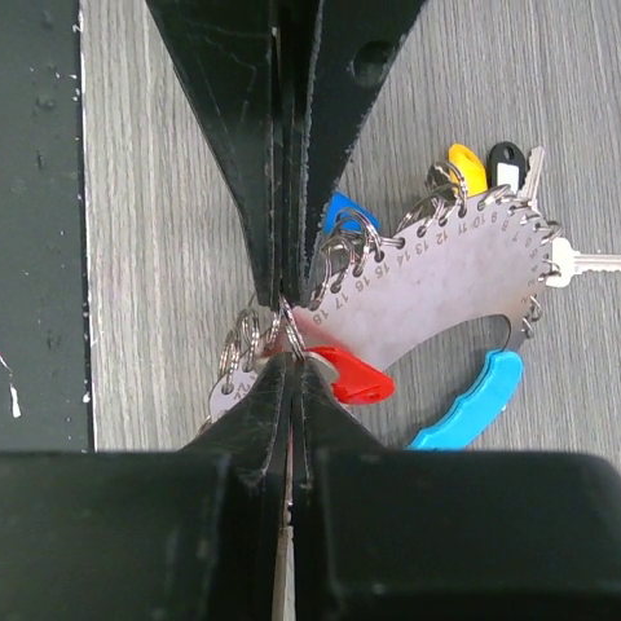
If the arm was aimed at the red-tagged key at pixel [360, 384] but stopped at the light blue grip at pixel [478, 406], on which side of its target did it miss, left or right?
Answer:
right
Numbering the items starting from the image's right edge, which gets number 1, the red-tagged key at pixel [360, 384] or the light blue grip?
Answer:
the light blue grip
